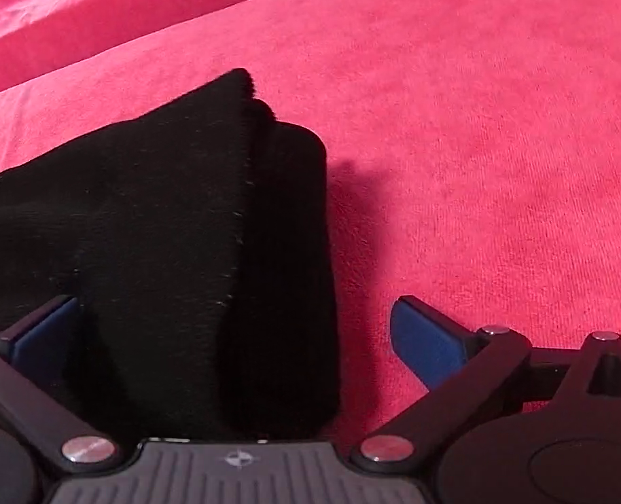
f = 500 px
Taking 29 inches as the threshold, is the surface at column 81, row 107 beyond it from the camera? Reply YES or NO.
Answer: NO
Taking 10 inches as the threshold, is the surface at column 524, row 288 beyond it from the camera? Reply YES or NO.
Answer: NO
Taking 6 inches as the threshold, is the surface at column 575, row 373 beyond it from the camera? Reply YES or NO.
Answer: NO
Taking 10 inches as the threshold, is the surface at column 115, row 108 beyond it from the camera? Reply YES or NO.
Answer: YES
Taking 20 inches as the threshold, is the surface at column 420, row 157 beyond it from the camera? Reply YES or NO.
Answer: NO
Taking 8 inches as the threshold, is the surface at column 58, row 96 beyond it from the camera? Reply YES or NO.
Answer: YES
